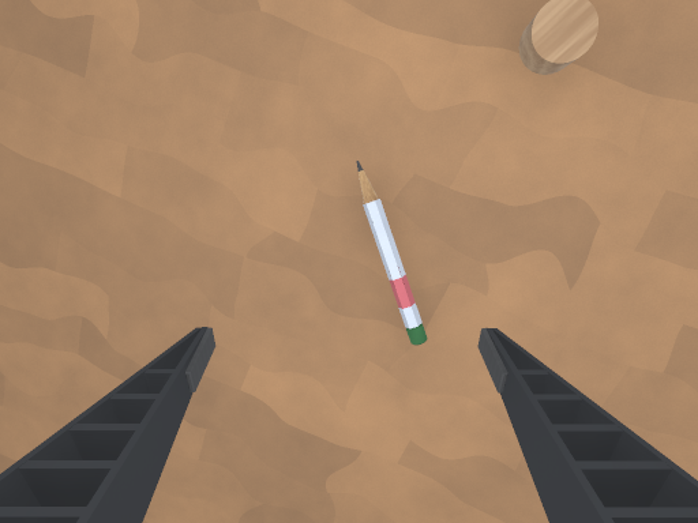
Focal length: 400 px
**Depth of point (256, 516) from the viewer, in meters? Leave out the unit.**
0.298

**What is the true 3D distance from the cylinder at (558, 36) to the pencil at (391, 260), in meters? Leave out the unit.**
0.135

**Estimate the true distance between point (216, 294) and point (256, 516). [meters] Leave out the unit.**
0.174

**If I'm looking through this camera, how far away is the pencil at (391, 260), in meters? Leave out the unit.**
0.230

